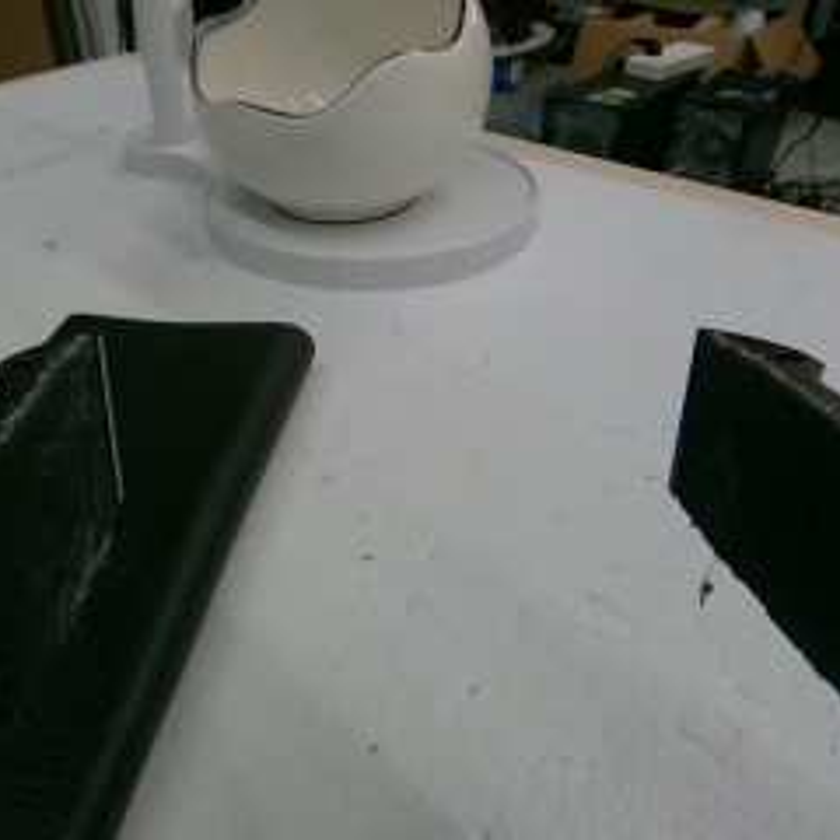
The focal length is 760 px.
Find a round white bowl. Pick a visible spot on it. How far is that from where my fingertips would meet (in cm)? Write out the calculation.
Where the fingertips would meet: at (395, 463), depth ≈ 11.2 cm
Round white bowl: at (292, 64), depth ≈ 38.5 cm
Ahead = object depth - fingertip depth = 38.5 - 11.2 = 27.3 cm
Right of the fingertips ≈ -3.1 cm
Down from the fingertips ≈ -18.6 cm
Distance = √(ahead² + right² + down²) = √(27.3² + (-3.1)² + (-18.6)²) = 33.2 cm
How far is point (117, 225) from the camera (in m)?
0.390
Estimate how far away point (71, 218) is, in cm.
40.0
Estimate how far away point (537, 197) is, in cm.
36.5
